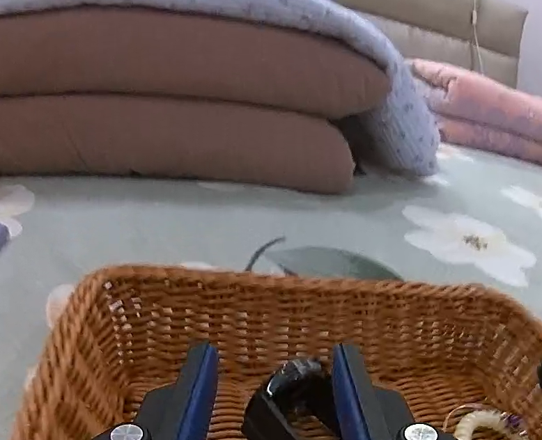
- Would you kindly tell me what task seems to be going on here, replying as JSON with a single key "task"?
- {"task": "picking up or placing a shiny black object in a wicker basket"}
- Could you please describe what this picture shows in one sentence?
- A gripper with two dark blue fingers reaches into a brown wicker basket holding a shiny black object, on a pale green floral bedspread with folded bedding behind it.
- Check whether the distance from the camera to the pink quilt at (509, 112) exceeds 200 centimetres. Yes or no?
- no
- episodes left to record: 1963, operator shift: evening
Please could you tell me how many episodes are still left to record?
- There are 1963 episodes left to record.
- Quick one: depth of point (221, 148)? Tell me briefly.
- Estimated at 53.3 centimetres.
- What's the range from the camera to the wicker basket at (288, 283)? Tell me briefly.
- About 24.9 centimetres from the camera.
